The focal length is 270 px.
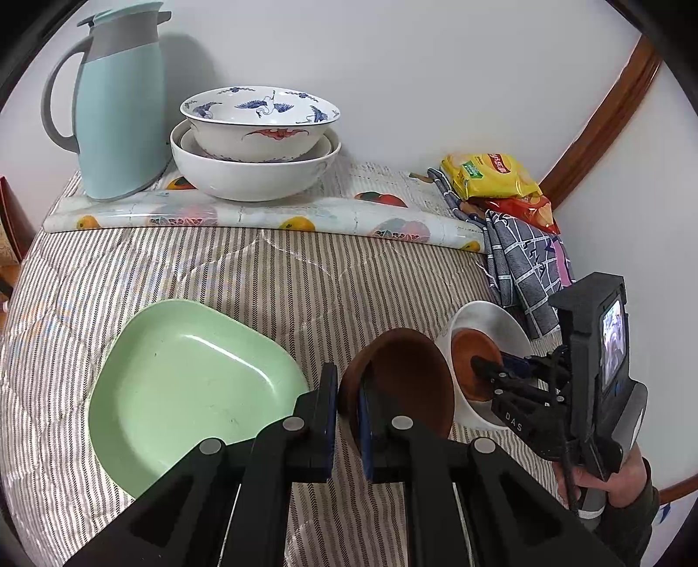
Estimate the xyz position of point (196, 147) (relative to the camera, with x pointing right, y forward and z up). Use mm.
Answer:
(-157, 217, 165)

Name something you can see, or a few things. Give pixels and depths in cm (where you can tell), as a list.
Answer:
- larger white bowl (253,174): 20.0 cm
- pale blue jug (117,104)
- saucer (473,353): 23.1 cm
- green plate (188,384): 15.7 cm
- dark brown bowl (403,379): 13.6 cm
- painted bowl (259,116): 28.4 cm

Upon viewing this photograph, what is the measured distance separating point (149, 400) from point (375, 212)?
28.7 centimetres

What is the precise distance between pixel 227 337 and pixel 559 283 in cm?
50.7

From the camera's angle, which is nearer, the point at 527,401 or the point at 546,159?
the point at 527,401

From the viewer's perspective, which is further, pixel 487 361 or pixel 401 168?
pixel 401 168

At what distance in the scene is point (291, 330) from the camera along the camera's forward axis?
223 millimetres

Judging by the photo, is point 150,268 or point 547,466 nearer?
point 150,268

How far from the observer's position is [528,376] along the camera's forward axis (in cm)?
20.3

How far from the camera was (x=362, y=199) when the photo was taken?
34.2cm

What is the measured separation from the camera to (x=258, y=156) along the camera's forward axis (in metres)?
0.213

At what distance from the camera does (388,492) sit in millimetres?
177

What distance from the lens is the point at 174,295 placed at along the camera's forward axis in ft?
0.655

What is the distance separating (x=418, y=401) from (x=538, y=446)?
96mm

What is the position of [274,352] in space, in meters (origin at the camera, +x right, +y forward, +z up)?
(-0.044, 0.162, -0.030)

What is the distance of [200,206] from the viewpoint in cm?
22.9

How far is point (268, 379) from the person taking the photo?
16.9cm

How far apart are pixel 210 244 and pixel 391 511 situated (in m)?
0.292
